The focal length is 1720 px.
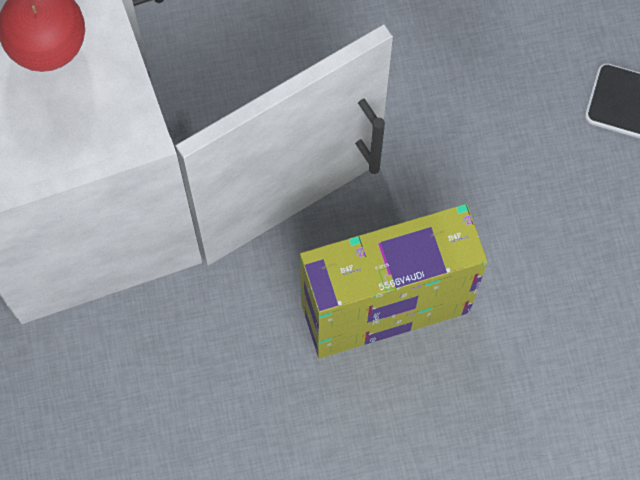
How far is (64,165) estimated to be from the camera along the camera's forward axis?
1.46 meters

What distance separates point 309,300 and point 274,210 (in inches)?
5.58

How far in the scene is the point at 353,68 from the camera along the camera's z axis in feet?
4.94

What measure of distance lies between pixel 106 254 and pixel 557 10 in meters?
0.58

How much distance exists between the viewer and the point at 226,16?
186.7 centimetres

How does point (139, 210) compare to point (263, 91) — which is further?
point (263, 91)

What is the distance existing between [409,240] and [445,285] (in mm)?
65

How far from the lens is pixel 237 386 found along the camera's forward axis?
175.2cm

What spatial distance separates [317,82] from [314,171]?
0.23 metres

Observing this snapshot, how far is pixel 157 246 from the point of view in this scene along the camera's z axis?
168.3 centimetres

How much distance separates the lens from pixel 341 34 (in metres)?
1.86

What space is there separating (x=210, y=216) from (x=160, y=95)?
24.8 centimetres

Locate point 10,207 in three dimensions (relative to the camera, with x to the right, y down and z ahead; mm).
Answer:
(-260, -27, 1444)

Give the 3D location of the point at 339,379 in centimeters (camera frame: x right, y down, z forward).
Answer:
(2.0, 14.2, 175.4)

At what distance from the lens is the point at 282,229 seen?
1799 millimetres

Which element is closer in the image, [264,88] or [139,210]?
[139,210]

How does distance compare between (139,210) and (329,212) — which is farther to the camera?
(329,212)

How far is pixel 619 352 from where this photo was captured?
5.784 ft

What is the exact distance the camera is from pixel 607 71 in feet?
6.04

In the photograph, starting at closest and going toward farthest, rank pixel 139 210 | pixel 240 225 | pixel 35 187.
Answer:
pixel 35 187 < pixel 139 210 < pixel 240 225

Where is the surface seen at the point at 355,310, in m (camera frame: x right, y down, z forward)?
(0.033, 0.066, 1.607)

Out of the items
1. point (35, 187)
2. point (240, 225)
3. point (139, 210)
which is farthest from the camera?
point (240, 225)

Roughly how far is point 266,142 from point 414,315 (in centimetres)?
26.8
